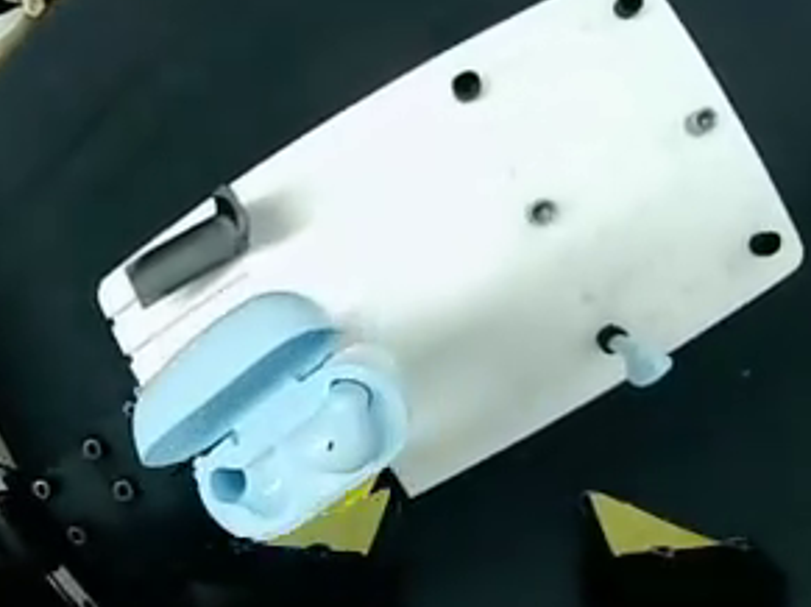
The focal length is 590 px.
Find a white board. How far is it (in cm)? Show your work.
Location: (397, 215)
Opposite edges: (356, 105), (540, 427)
Span in pixels = sqrt((540 - 356)^2 + (427 - 105)^2) = 371 px
True span ≈ 15.8 cm
Distance = focal length * true span / span in pixels = 590 * 15.8 / 371 = 25.1 cm
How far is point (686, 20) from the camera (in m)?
0.244
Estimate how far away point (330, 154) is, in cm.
23.8
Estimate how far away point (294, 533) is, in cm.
10.9
